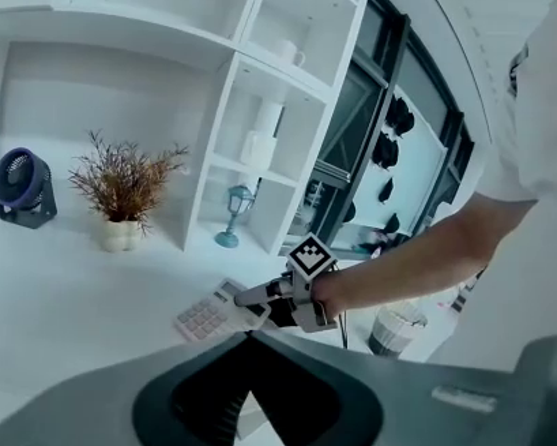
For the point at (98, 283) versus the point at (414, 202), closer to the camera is the point at (98, 283).
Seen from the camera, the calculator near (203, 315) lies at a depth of thirty-two centimetres.
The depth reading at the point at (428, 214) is two hundred fifty-eight centimetres.
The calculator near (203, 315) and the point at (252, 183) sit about fifty-six centimetres from each other.
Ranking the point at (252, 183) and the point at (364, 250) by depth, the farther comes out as the point at (364, 250).
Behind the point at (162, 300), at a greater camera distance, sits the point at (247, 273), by twenty centimetres.
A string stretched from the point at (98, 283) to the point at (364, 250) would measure two hundred thirty-five centimetres.
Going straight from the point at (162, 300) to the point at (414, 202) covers two hundred eighty-nine centimetres.
